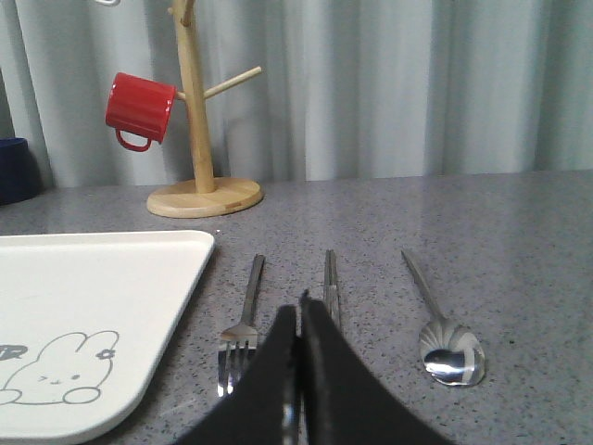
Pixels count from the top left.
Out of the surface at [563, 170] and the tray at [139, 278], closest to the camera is the tray at [139, 278].
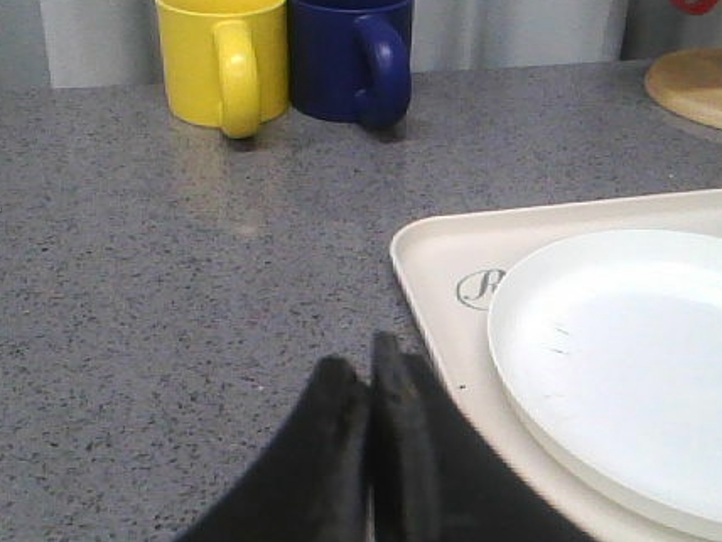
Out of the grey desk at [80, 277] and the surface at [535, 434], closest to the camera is the surface at [535, 434].
